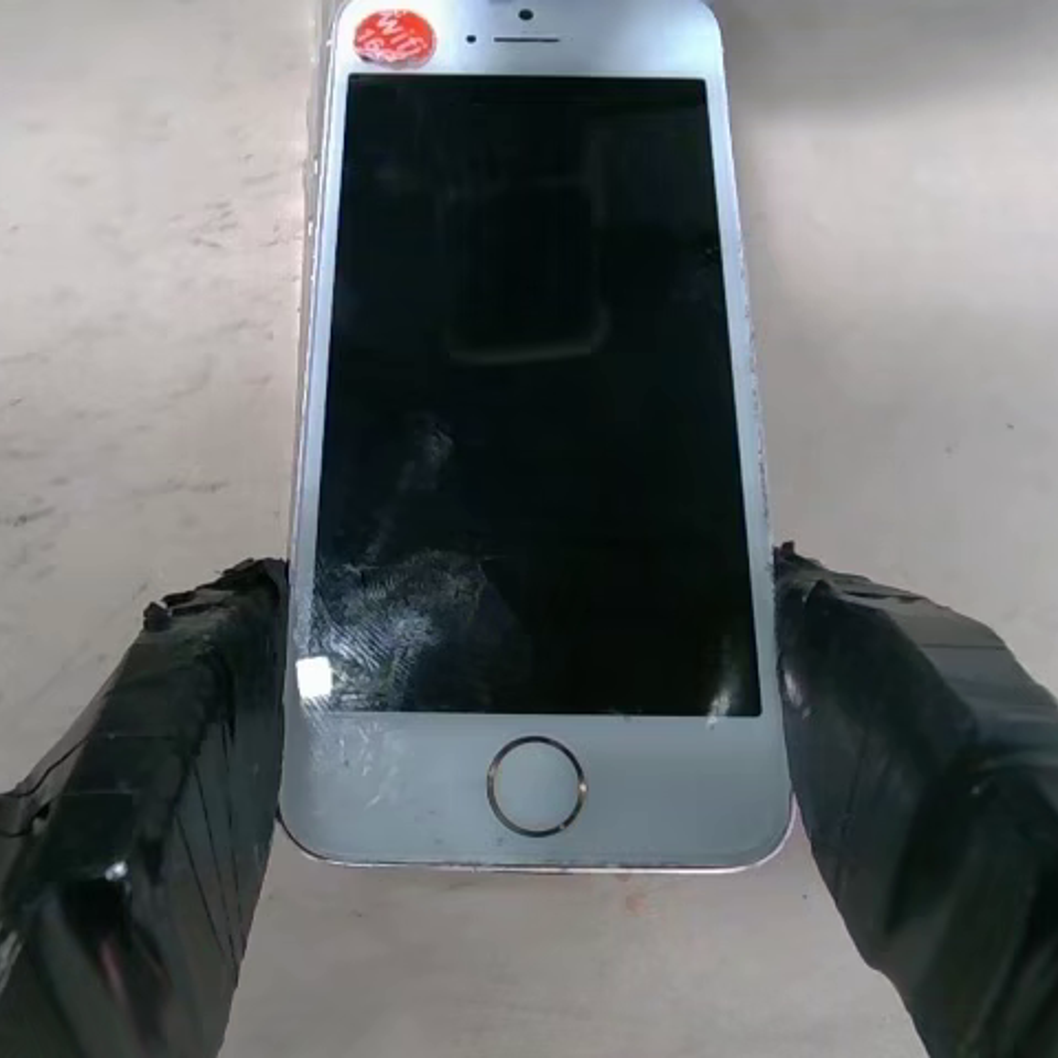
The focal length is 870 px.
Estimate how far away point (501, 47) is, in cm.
11.9
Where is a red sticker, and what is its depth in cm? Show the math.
Pixel: (393, 34)
Endpoints: (353, 38), (435, 38)
Size in the image = 435 - 353 = 82 px
True size ≈ 1.1 cm
Depth = focal length · true size / size in the image = 870 · 1.1 / 82 = 11.7 cm
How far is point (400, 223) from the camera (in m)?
0.113
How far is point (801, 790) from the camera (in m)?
0.092
